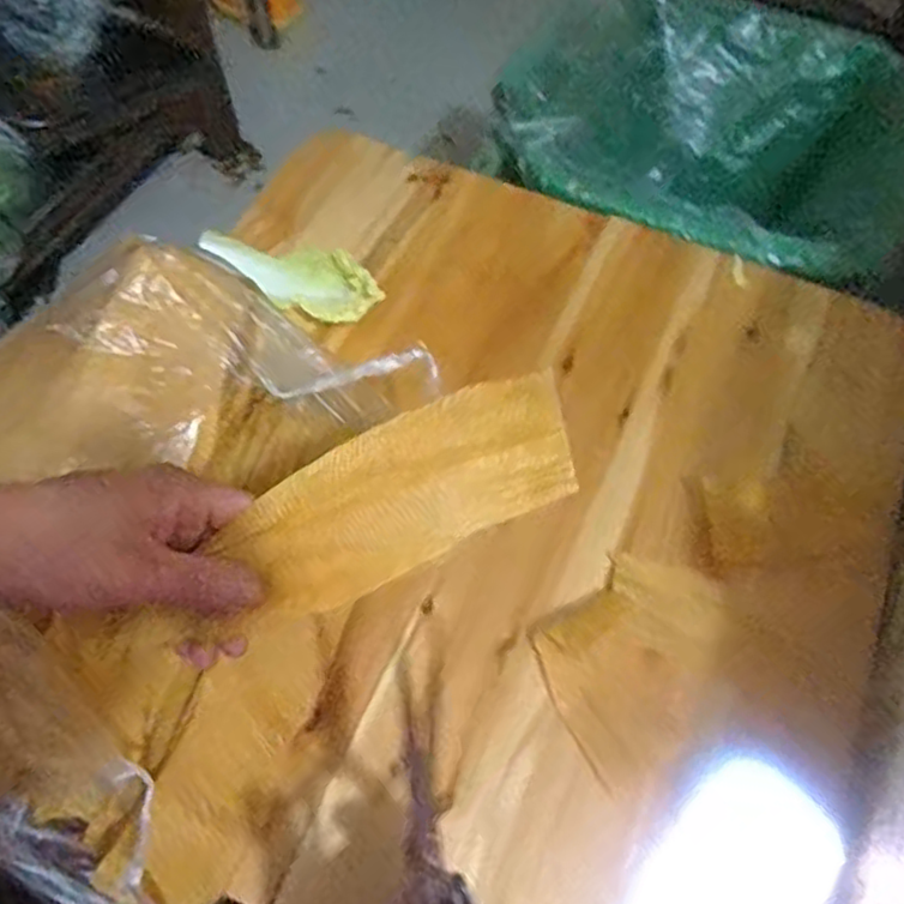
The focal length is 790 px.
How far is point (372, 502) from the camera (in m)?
0.384
